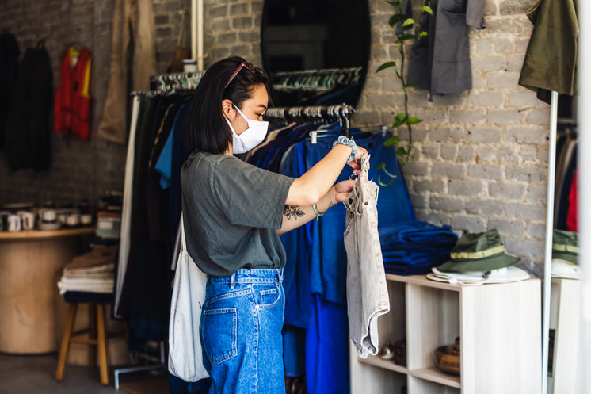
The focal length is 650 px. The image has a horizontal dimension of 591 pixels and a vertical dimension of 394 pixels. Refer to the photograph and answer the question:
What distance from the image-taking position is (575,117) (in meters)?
2.62

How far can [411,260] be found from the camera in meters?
2.74

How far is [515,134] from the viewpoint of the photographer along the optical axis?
2.87 m

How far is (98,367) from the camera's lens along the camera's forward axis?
439cm

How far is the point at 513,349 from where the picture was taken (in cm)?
257

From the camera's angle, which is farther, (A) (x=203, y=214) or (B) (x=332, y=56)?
(B) (x=332, y=56)

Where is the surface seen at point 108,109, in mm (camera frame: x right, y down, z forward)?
(-1324, -618, 4609)

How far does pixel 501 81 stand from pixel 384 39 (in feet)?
2.30

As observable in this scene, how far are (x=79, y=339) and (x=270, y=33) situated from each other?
87.5 inches

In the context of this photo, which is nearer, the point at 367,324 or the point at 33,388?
the point at 367,324

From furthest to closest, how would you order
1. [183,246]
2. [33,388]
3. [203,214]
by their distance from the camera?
[33,388], [183,246], [203,214]

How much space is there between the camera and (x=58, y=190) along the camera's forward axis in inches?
226

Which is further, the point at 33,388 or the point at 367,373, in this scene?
the point at 33,388

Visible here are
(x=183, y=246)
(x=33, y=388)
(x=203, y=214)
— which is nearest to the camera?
(x=203, y=214)

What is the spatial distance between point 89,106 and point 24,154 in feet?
3.53

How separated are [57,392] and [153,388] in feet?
1.89

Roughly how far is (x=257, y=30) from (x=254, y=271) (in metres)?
2.25

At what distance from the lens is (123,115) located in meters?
4.64

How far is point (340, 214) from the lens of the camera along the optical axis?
9.19 feet

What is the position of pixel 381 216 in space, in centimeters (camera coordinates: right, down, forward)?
(40, 9, 299)

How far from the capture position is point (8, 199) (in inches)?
253

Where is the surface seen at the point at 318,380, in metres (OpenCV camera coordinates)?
(0.10, 0.80, 2.85)

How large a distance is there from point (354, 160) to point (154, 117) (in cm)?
168
